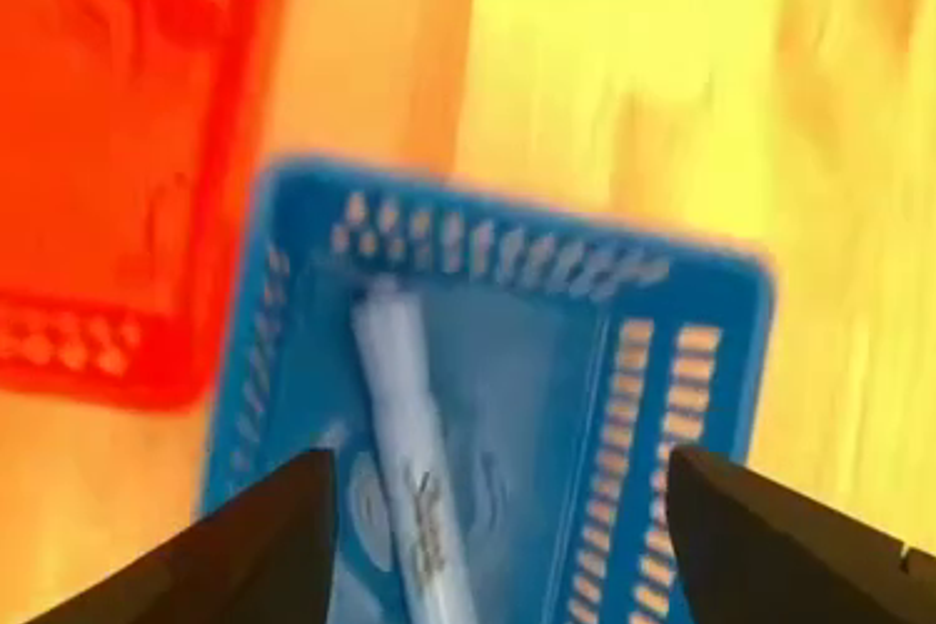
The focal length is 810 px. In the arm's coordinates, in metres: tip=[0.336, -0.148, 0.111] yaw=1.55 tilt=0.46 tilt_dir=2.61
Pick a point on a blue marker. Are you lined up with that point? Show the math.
Blue marker: pixel (418, 512)
Going straight down, the gripper lands at: (386, 441)
Offset right in the image: about 0.008 m
Offset up in the image: about -0.018 m
Image right, in the arm's axes = (cos(yaw), sin(yaw)) = (cos(1.55), sin(1.55)) = (0.021, 1.000)
Image up, in the arm's axes = (-sin(yaw), cos(yaw)) = (-1.000, 0.021)
Move = offset right * image right + offset up * image up = 0.008 * (0.021, 1.000) + (-0.018) * (-1.000, 0.021) = (0.018, 0.008) m
Goal = tip + move = (0.336, -0.148) + (0.018, 0.008) = (0.354, -0.140) m
Distance to move = sqrt(0.018^2 + 0.008^2) = 0.01970 m
Lined up (within 0.02 m)? 0.01970 < 0.02, so yes
